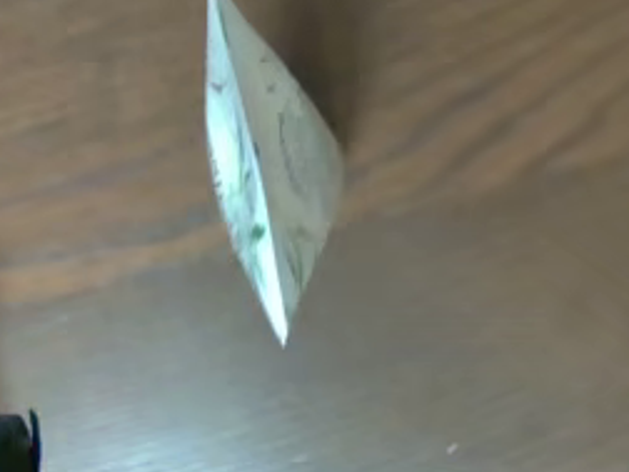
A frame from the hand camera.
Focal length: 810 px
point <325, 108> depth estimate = 37.3 cm
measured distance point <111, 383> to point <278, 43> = 17.2 cm
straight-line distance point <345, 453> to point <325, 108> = 15.9 cm
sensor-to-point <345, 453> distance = 37.9 cm
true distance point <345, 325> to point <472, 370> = 6.3 cm
